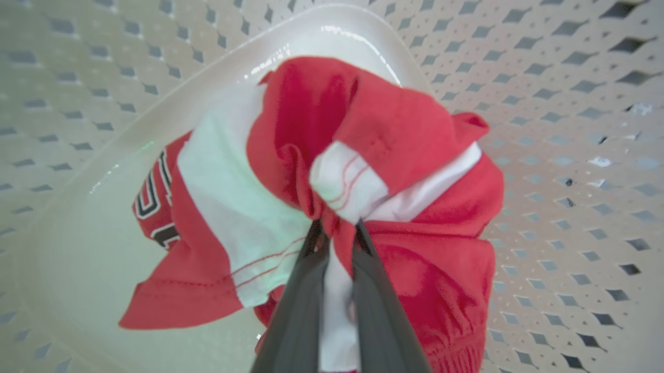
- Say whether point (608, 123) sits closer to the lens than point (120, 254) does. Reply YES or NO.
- YES
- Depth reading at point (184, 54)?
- The camera is 0.111 meters from point (184, 54).
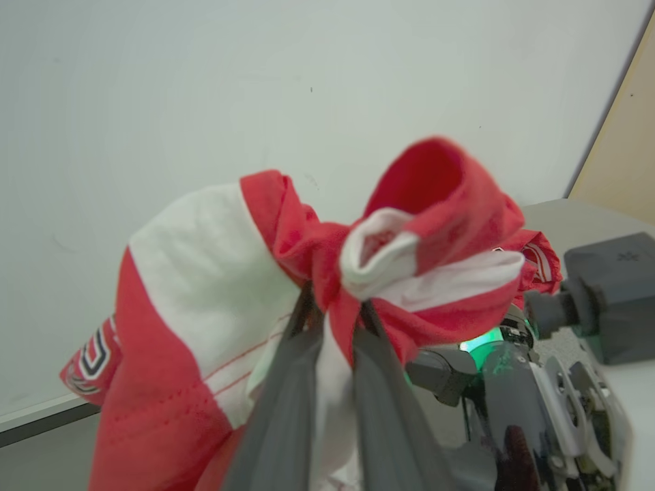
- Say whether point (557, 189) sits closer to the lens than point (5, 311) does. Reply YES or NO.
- NO
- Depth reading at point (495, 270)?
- The camera is 0.113 meters from point (495, 270).
